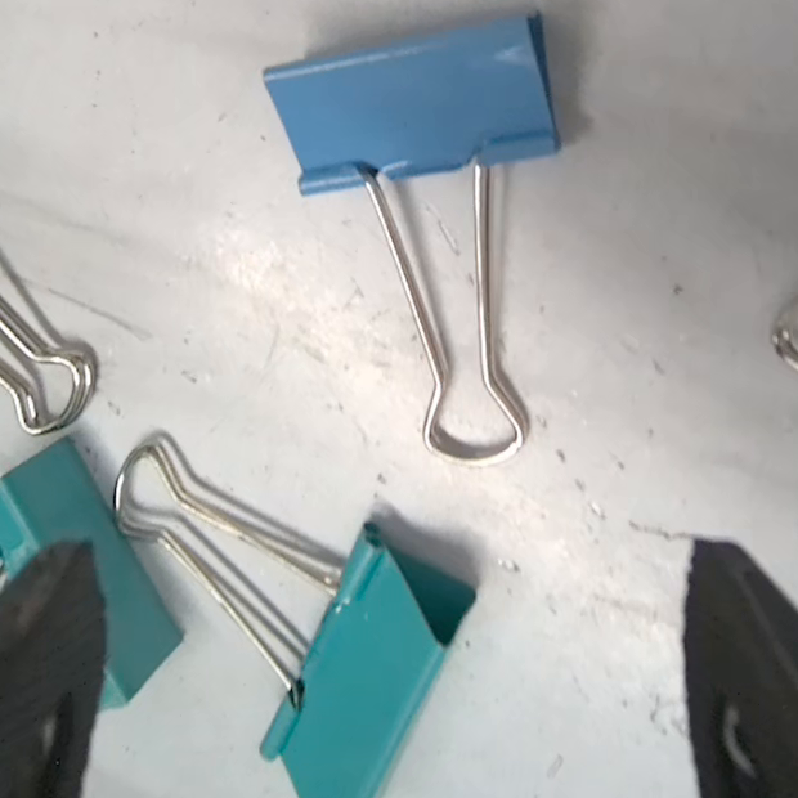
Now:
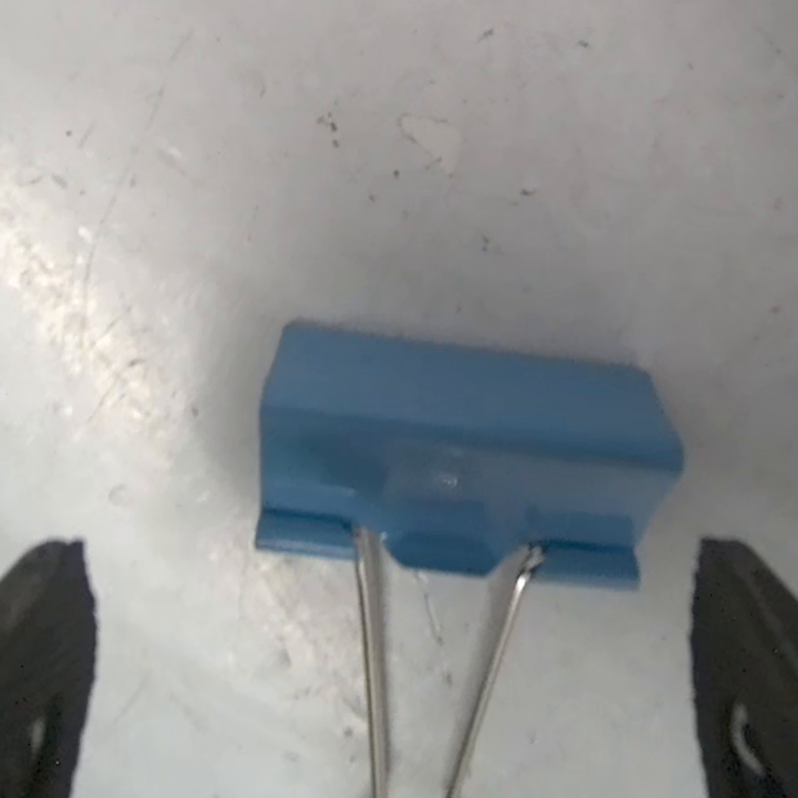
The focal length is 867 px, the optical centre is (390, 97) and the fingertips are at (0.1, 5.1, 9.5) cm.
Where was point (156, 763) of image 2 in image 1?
[296, 390]
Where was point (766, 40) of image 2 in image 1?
out of view
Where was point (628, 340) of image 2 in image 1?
out of view
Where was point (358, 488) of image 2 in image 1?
[360, 147]
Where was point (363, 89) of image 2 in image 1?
out of view
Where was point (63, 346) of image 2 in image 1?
[180, 121]
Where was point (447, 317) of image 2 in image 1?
[400, 21]
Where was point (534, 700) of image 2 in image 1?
[536, 280]
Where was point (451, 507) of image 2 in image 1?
[424, 144]
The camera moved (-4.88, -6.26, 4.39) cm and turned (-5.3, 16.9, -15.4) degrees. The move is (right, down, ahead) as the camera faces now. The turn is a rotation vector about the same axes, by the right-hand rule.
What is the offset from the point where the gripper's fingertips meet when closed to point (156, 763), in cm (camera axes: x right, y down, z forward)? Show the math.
In image 1: (296, 390)
Lens distortion: small
With the camera's turn undone = (296, 390) rotated by (5.3, -16.9, 15.4) degrees = (-42, 253)
Shift in y = 253 - 763 = -510 px
Pixels from centre = 253 - 97 = 156 px
Depth = (focal length * move down - pixels from centre * move ahead) / shift = (867 * (-6.26) - 156 * 4.39) / (-510) = (-5427.42 - 684.84) / (-510) = -6112.26 / (-510) = 12.0 cm
Right of the camera ≈ -3.2 cm
Down from the camera ≈ 8.6 cm
Offset = (right, down, depth) - fingertips = (-3.2, 8.6, 12.0) - (0.1, 5.1, 9.5) = (-3.3, 3.5, 2.5) cm
Would closing now pinch that exact spot? no
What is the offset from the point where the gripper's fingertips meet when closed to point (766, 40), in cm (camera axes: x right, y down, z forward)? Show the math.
In image 1: out of view, so can't triangulate
Estimated depth ≈ 11.5 cm
Right of the camera = (x - centre x) * depth / focal length = (766 - 390) * 11.5 / 867 = 5.0 cm
Down from the camera = (y - centre y) * depth / focal length = (40 - 97) * 11.5 / 867 = -0.8 cm
Offset = (right, down, depth) - fingertips = (5.0, -0.8, 11.5) - (0.1, 5.1, 9.5) = (4.9, -5.9, 2.0) cm
Would closing now pinch that exact spot? no
